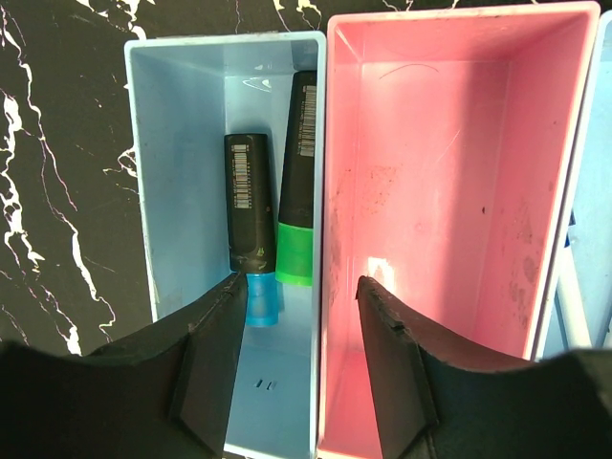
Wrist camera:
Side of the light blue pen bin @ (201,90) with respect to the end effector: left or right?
left

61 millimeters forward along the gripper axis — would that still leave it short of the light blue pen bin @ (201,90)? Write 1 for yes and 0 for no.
1

